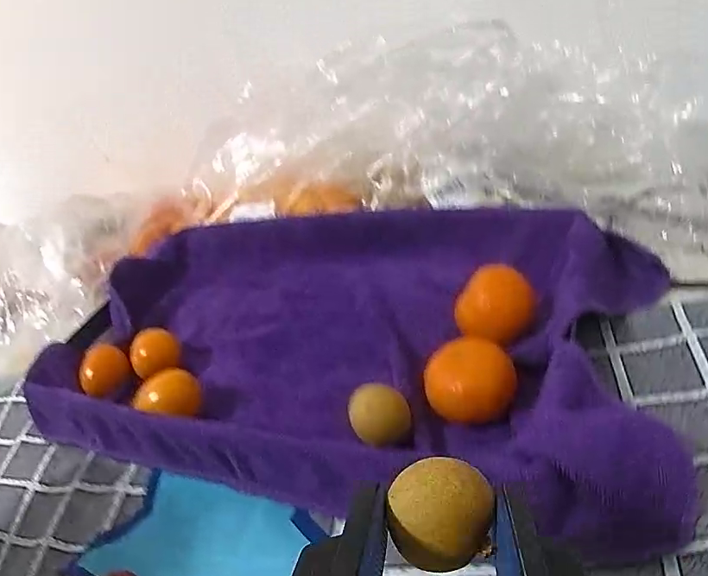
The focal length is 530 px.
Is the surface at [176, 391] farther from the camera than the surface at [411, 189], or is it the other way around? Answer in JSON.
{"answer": "surface at [411, 189]"}

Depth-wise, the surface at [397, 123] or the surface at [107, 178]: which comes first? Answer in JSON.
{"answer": "surface at [397, 123]"}

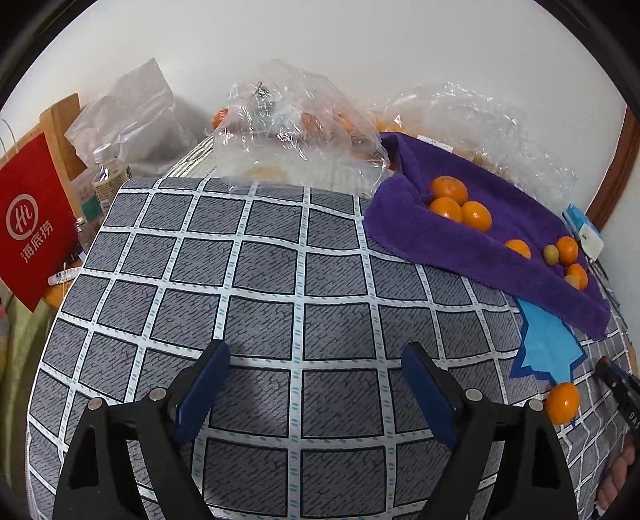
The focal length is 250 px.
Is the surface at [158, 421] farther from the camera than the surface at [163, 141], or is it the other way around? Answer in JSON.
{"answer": "surface at [163, 141]"}

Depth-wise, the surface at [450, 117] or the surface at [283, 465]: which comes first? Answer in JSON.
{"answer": "surface at [283, 465]"}

